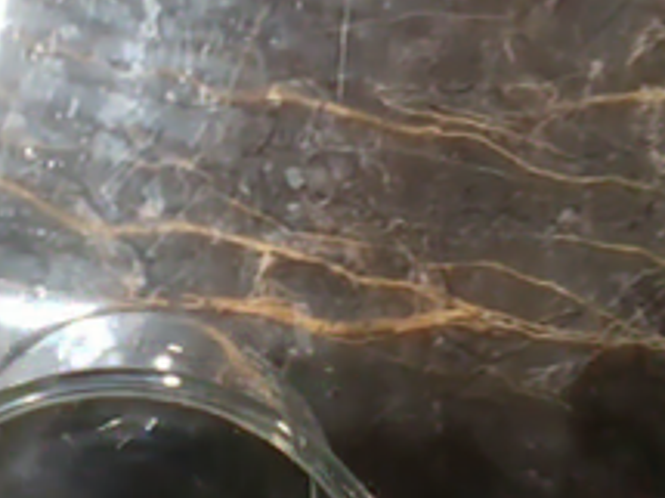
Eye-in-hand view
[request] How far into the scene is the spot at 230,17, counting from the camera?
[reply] 30.2 centimeters
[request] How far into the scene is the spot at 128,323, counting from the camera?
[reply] 30.0 centimeters
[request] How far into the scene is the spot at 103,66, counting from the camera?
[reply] 29.7 centimeters
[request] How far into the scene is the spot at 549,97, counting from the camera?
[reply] 31.8 centimeters
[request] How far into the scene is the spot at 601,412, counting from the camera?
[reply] 32.2 centimeters
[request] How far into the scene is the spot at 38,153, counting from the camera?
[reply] 29.4 centimeters
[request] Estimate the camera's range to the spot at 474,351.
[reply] 31.6 centimeters
